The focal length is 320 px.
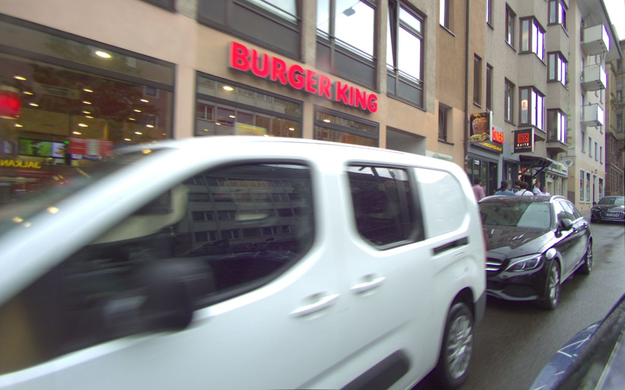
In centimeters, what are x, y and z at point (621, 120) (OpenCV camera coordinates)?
(3796, -829, 3920)

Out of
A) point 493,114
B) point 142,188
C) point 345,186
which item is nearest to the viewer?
point 142,188

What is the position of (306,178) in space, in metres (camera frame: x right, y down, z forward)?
(-0.01, -0.06, 1.52)

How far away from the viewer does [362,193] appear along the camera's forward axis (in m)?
1.82

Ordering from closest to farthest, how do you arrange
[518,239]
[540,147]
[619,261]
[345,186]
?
[345,186] < [518,239] < [619,261] < [540,147]

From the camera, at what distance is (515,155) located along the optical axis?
14621 mm

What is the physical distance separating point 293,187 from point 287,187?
4cm

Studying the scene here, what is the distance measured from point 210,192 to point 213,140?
0.20 meters

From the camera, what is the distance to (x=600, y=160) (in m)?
30.0

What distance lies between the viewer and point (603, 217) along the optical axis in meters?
16.7

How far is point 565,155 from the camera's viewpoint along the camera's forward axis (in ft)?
68.2

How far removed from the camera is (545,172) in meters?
18.2

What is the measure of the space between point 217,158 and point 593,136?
3732 centimetres

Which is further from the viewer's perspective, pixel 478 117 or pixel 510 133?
pixel 510 133

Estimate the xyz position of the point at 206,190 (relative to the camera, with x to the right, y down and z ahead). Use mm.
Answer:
(-381, -2, 1207)

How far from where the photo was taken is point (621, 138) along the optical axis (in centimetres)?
3895

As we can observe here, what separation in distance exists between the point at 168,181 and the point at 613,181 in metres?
48.8

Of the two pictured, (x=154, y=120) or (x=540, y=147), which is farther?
(x=540, y=147)

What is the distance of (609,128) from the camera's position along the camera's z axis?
3367cm

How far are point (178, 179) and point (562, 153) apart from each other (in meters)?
25.4

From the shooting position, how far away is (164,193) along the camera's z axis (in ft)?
3.53

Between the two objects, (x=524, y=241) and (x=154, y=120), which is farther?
(x=524, y=241)

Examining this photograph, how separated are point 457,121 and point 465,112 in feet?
2.30
